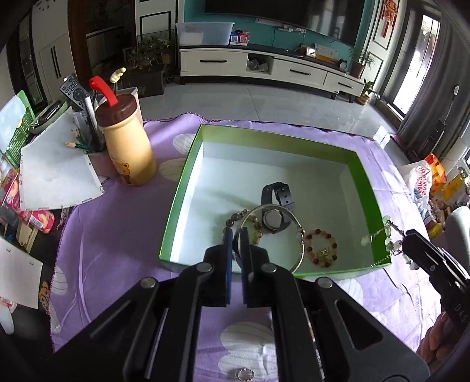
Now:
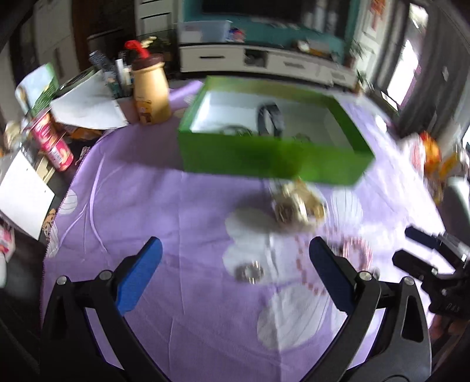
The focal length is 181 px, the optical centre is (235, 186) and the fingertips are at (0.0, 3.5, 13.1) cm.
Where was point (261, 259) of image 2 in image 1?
[253, 363]
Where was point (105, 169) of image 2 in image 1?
[86, 251]
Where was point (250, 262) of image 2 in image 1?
[242, 367]
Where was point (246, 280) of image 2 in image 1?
[239, 379]
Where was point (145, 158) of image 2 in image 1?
[127, 245]
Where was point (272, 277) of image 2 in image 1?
[262, 377]
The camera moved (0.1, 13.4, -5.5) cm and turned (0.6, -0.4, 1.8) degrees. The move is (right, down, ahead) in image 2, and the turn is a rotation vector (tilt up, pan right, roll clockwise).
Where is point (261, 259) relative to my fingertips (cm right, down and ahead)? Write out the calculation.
Same point in image 1: (253, 363)
Lens distortion: too large to triangulate
Depth by eye ~ 18.8 cm
Right of the camera ~ 3.0 cm
Down from the camera ~ 8.1 cm
From the fingertips = (right, down, depth) - fingertips = (3.0, 8.1, 18.8) - (0.0, 3.5, 13.1) = (3.0, 4.6, 5.7) cm
Between the fingers? no
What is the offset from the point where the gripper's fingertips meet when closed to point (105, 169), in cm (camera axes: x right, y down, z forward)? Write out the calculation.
Same point in image 1: (86, 251)
Lens distortion: too large to triangulate
Depth by eye ~ 24.8 cm
Right of the camera ~ -22.0 cm
Down from the camera ~ -2.9 cm
From the fingertips = (right, down, depth) - fingertips = (-22.0, -2.9, 24.8) - (0.0, 3.5, 13.1) = (-22.0, -6.4, 11.7) cm
Between the fingers? no
